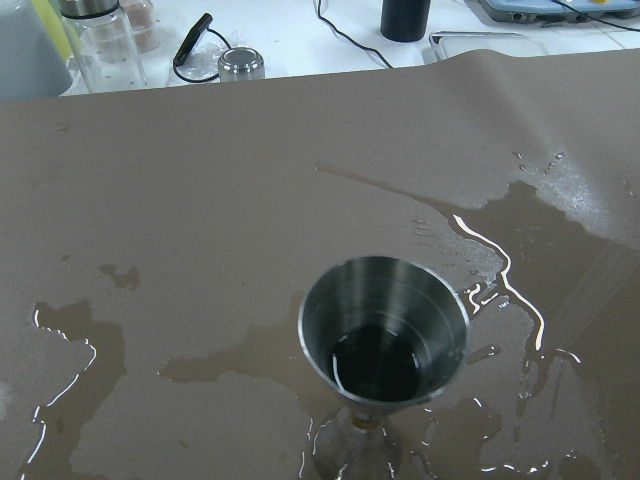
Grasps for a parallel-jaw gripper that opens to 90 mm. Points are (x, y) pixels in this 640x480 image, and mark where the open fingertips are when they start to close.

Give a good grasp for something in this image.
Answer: [[271, 342], [483, 395]]

